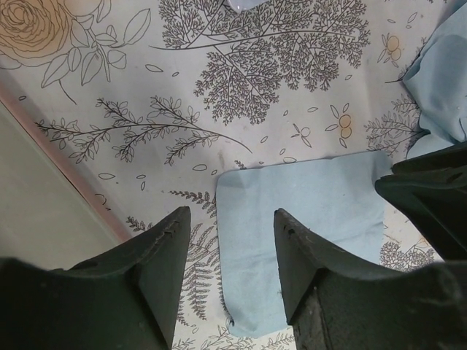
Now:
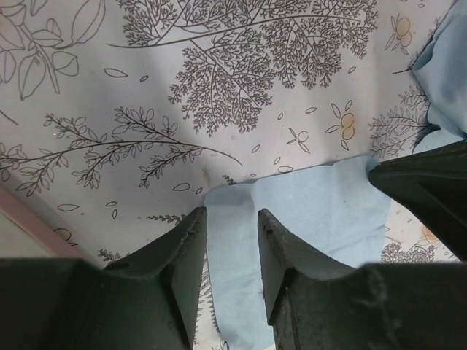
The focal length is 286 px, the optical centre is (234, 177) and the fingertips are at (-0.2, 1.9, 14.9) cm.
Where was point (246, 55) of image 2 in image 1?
[258, 60]
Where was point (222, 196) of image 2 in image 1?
[233, 179]
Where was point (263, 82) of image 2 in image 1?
[272, 83]
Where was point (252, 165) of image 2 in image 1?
[260, 154]
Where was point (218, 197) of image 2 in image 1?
[230, 180]
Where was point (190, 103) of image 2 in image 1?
[211, 96]
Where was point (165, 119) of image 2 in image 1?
[190, 108]
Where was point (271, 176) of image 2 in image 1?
[276, 165]
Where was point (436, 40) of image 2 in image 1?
[423, 56]
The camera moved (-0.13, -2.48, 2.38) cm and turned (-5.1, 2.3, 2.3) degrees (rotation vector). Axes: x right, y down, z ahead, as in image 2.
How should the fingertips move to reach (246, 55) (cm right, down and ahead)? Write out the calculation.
Match in image 1: (258, 60)
Lens distortion: small
Corrected for the turn = (258, 60) rotated by (5.1, -2.3, -2.3) degrees = (242, 29)
Parallax in y = 29 - 55 = -26 px
Pixels from centre = 29 - 177 = -148 px
Depth = (focal length · move down - pixels from centre · move ahead) / parallax = (286 · (-2.48) - (-148) · 2.38) / (-26) = (-709.28 - (-352.24)) / (-26) = -357.04 / (-26) = 13.7 cm
Right of the camera = (x - centre x) · depth / focal length = (246 - 234) · 13.7 / 286 = 0.6 cm
Down from the camera = (y - centre y) · depth / focal length = (55 - 177) · 13.7 / 286 = -5.8 cm
Offset = (right, down, depth) - fingertips = (0.6, -5.8, 13.7) - (-0.2, 1.9, 14.9) = (0.8, -7.7, -1.2) cm
Between the fingers? no
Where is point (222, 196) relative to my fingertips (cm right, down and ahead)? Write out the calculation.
Match in image 1: (233, 179)
Lens distortion: small
Corrected for the turn = (233, 179) rotated by (5.1, -2.3, -2.3) degrees = (221, 154)
Parallax in y = 154 - 196 = -42 px
Pixels from centre = 154 - 177 = -23 px
Depth = (focal length · move down - pixels from centre · move ahead) / parallax = (286 · (-2.48) - (-23) · 2.38) / (-42) = (-709.28 - (-54.74)) / (-42) = -654.54 / (-42) = 15.6 cm
Right of the camera = (x - centre x) · depth / focal length = (222 - 234) · 15.6 / 286 = -0.7 cm
Down from the camera = (y - centre y) · depth / focal length = (196 - 177) · 15.6 / 286 = 1.0 cm
Offset = (right, down, depth) - fingertips = (-0.7, 1.0, 15.6) - (-0.2, 1.9, 14.9) = (-0.5, -0.9, 0.7) cm
Between the fingers? maybe
